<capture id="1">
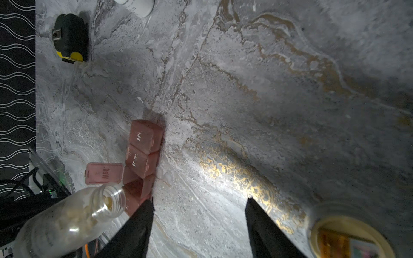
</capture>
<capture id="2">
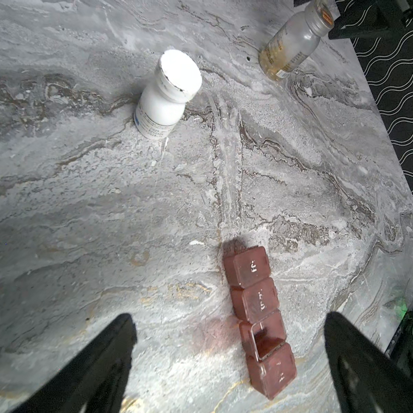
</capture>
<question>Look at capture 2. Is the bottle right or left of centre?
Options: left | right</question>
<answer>right</answer>
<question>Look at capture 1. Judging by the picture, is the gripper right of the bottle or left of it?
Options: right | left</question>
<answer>right</answer>
